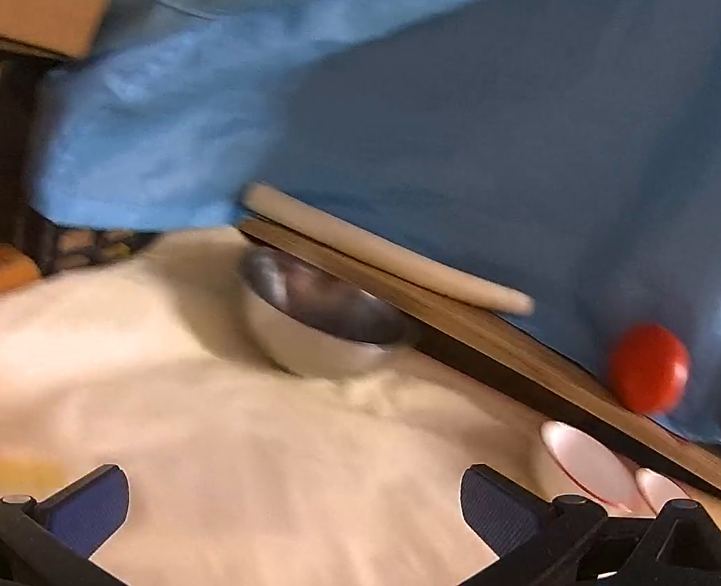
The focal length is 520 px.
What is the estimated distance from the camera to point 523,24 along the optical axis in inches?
13.85

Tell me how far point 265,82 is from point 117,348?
195 millimetres

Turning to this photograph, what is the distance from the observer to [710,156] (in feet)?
1.085

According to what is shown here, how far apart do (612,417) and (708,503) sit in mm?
153

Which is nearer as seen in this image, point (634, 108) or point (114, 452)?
point (114, 452)

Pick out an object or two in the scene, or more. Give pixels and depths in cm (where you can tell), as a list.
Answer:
- tilted wooden board (496,353): 36.2 cm
- cream cloth (165,422): 22.1 cm
- steel bowl (324,319)

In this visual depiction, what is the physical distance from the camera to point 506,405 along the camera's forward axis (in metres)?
0.394

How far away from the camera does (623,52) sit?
1.158 ft

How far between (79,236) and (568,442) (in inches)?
14.48

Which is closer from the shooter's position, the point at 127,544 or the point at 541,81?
the point at 127,544

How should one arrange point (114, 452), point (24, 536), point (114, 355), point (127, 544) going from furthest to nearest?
point (114, 355) > point (114, 452) > point (127, 544) > point (24, 536)

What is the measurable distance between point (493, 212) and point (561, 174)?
2.57 inches

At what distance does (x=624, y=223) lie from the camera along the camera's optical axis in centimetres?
38.5

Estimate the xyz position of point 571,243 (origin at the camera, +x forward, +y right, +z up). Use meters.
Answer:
(0.404, 0.176, 0.044)

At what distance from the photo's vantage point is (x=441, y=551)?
0.234 meters

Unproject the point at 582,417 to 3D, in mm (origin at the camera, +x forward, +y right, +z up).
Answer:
(390, 186, -97)

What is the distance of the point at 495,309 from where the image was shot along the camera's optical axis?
40.0 centimetres

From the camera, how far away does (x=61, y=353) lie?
20.8 cm
